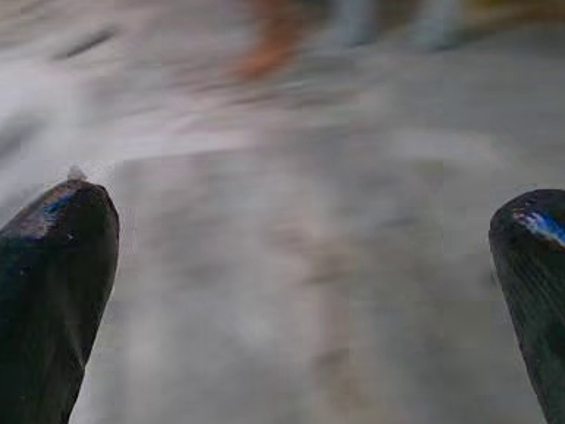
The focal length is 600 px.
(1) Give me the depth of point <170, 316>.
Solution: 0.992 m.
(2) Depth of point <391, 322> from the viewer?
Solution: 1.018 m.
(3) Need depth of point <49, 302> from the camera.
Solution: 0.072 m.
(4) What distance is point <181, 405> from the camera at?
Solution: 0.905 m.
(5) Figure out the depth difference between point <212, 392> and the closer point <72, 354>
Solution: 0.840 m.
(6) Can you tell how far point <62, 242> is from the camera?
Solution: 0.077 m.
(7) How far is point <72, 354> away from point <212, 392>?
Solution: 0.881 m.
